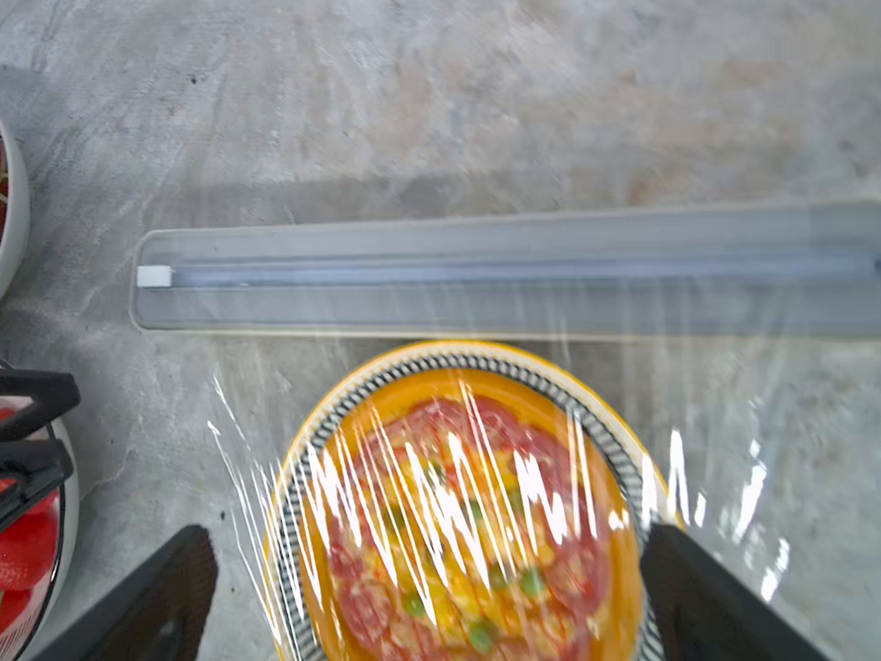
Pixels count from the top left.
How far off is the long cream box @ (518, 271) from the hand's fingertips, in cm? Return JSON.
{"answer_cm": 12.9}
